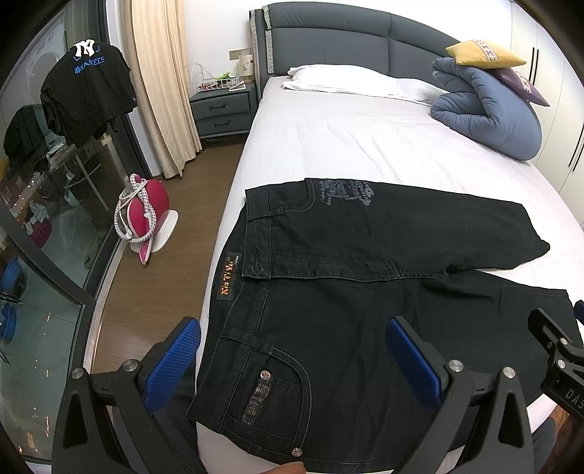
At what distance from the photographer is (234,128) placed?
1.60 m

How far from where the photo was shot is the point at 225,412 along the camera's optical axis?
0.550 feet

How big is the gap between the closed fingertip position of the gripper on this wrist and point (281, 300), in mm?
127

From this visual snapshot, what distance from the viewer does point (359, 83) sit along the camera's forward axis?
104.6 cm

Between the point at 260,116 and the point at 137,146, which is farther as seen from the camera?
the point at 137,146

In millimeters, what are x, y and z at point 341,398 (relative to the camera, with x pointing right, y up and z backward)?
(52, -148, -181)

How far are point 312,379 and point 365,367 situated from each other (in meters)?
0.06

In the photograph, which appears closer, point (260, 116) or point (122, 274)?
point (260, 116)

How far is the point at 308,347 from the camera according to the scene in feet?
0.72

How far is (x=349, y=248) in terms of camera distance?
0.29 meters

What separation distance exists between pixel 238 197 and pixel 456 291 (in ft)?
1.21

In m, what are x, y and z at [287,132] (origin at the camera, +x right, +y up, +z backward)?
(-0.006, 0.314, -0.538)

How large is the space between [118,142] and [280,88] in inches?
48.34

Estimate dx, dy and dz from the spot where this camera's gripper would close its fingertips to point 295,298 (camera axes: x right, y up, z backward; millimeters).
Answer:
(7, -22, -126)

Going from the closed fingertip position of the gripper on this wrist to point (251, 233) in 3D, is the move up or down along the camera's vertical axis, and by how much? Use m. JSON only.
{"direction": "up", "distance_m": 0.057}

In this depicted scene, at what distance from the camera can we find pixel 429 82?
1.09 meters

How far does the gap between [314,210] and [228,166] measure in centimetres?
150.9

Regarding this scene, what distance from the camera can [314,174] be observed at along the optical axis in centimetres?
40.2

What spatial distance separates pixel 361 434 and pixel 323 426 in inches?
1.59

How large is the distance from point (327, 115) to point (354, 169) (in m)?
0.37

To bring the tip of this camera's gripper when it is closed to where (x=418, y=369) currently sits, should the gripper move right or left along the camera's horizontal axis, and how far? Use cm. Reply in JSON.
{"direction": "right", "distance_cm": 5.4}

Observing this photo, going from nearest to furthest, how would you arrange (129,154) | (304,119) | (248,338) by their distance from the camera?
(248,338) → (304,119) → (129,154)

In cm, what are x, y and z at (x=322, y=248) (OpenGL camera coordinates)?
(4.3, 0.1, -28.8)

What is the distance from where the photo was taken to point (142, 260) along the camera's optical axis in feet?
3.51

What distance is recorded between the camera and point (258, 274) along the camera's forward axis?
27.4cm

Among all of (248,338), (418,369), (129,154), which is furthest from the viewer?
(129,154)

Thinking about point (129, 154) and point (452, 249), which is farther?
point (129, 154)
